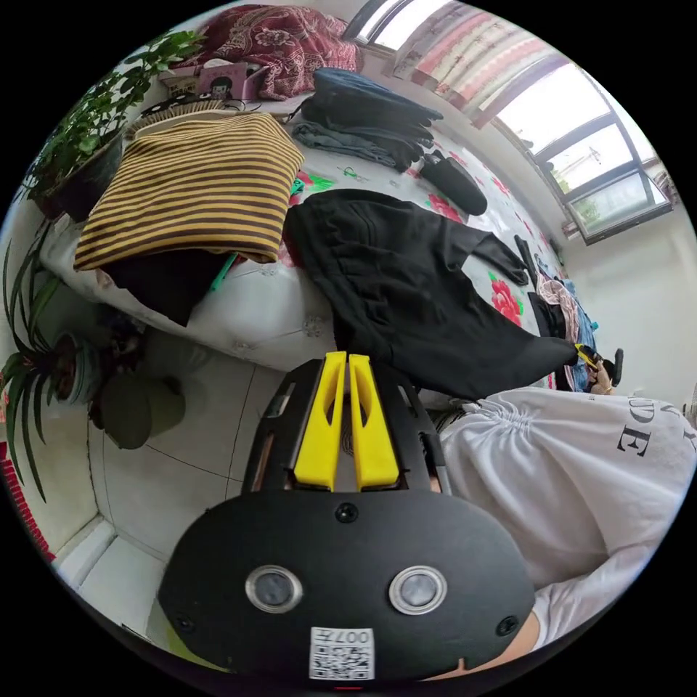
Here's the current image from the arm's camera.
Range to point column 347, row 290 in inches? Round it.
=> 12 inches.
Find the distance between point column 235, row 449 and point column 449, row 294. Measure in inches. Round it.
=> 45 inches.
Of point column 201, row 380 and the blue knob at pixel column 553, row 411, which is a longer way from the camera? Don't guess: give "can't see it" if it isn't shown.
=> can't see it
